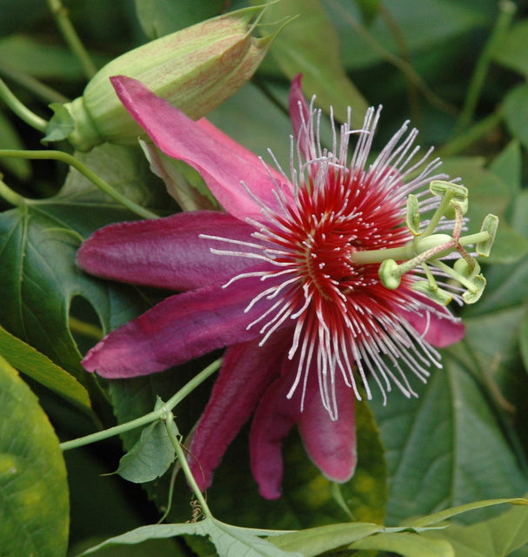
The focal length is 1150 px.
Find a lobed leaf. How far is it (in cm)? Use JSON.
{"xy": [148, 455], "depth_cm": 20.9}
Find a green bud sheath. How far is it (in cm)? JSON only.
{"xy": [170, 77], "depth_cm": 22.1}
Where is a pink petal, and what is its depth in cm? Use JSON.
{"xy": [177, 332], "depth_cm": 22.0}
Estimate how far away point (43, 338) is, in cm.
22.9
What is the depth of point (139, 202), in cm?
24.0
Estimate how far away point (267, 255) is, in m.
0.224
